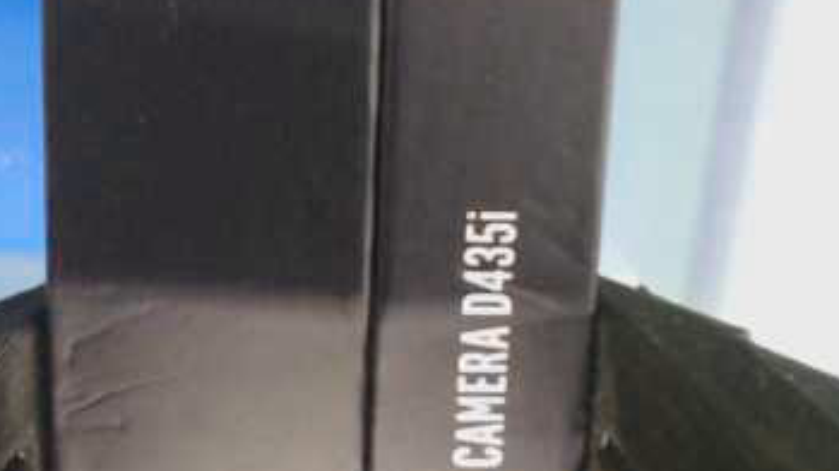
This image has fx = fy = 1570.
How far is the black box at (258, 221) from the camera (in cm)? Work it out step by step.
Physical size ≈ 2.6 cm
Endpoints: (51, 221), (371, 221)
Size in the image = 371 - 51 = 320 px
Distance = focal length * physical size / size in the image = 1570 * 2.6 / 320 = 12.8 cm
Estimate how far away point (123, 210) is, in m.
0.126
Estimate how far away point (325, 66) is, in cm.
12.4
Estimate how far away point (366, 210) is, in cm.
12.8
